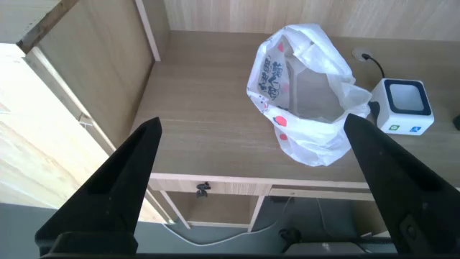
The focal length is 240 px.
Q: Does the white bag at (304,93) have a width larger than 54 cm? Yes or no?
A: no
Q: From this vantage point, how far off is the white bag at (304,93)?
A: 58.8 cm
